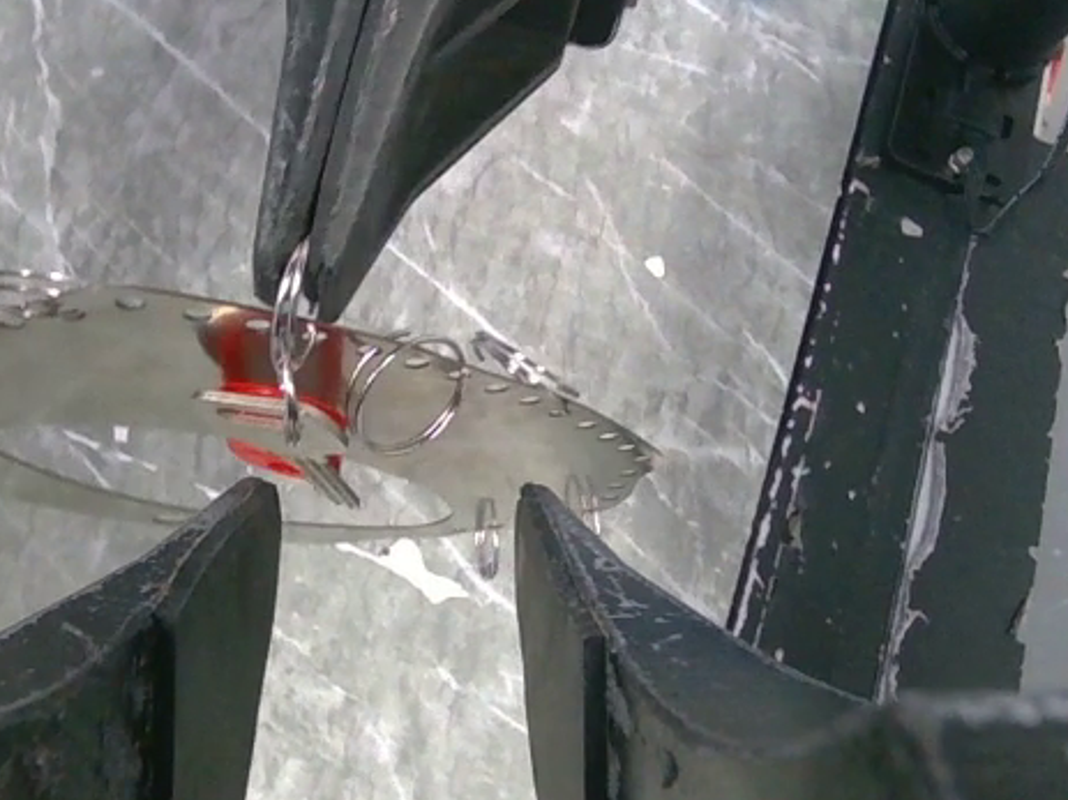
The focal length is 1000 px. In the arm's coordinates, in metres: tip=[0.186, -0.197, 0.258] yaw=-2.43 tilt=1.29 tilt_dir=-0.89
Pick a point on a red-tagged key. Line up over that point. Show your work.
Red-tagged key: pixel (254, 386)
Going straight down, the gripper lands at: (362, 682)
Offset right in the picture ≈ -0.023 m
Offset up in the picture ≈ 0.018 m
Picture right, in the arm's axes = (cos(yaw), sin(yaw)) = (cos(-2.43), sin(-2.43)) = (-0.757, -0.653)
Picture up, in the arm's axes = (-sin(yaw), cos(yaw)) = (0.653, -0.757)
Move = offset right × picture right + offset up × picture up = -0.023 × (-0.757, -0.653) + 0.018 × (0.653, -0.757) = (0.029, 0.001) m
Goal = tip + move = (0.186, -0.197) + (0.029, 0.001) = (0.215, -0.196) m
Length of the move = √(0.029² + 0.001²) = 0.029 m
Lined up to begin with (within 0.02 m)? 0.029 ≥ 0.02, so no
